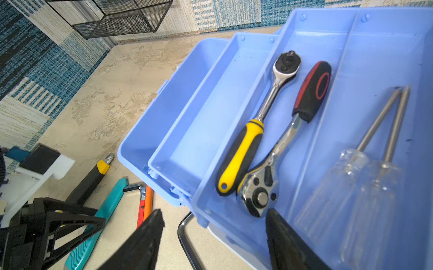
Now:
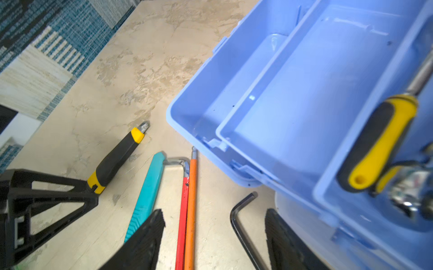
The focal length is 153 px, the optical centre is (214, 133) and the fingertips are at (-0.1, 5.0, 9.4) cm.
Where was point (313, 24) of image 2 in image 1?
[228, 64]
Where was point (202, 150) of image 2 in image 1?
[144, 179]
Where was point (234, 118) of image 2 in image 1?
[166, 148]
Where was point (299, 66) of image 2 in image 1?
[216, 98]
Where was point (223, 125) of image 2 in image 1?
[154, 156]
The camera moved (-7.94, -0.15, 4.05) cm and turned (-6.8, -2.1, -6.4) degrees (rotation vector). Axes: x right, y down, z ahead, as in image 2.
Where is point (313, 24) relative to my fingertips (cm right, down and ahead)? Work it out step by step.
Same point in image 1: (228, 64)
Lens distortion: small
Corrected for the turn = (228, 64) rotated by (6.8, 2.1, 6.4) degrees = (244, 43)
Disparity in x = 244 - 313 = -69 px
Pixels from centre = 244 - 214 = 30 px
Depth = (focal length × move right - pixels from centre × move ahead) / disparity = (153 × (-7.94) - 30 × 4.05) / (-69) = (-1214.82 - 121.5) / (-69) = -1336.32 / (-69) = 19.4 cm
Right of the camera ≈ 12.7 cm
Down from the camera ≈ -13.0 cm
From the fingertips = (right, down, depth) - fingertips = (12.7, -13.0, 19.4) - (-0.1, 5.0, 9.4) = (12.8, -18.0, 10.0) cm
Between the fingers? no
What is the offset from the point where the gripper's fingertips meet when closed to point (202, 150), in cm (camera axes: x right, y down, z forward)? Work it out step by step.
Same point in image 1: (144, 179)
Lens distortion: small
Corrected for the turn = (144, 179) rotated by (6.8, 2.1, 6.4) degrees = (149, 152)
Disparity in x = 149 - 202 = -53 px
Pixels from centre = 149 - 214 = -65 px
Depth = (focal length × move right - pixels from centre × move ahead) / disparity = (153 × (-7.94) - (-65) × 4.05) / (-53) = (-1214.82 - (-263.25)) / (-53) = -951.57 / (-53) = 18.0 cm
Right of the camera = (x - centre x) × depth / focal length = (202 - 214) × 18.0 / 153 = -1.4 cm
Down from the camera = (y - centre y) × depth / focal length = (150 - 133) × 18.0 / 153 = 2.0 cm
From the fingertips = (right, down, depth) - fingertips = (-1.4, 2.0, 18.0) - (-0.1, 5.0, 9.4) = (-1.3, -3.0, 8.6) cm
Between the fingers? no
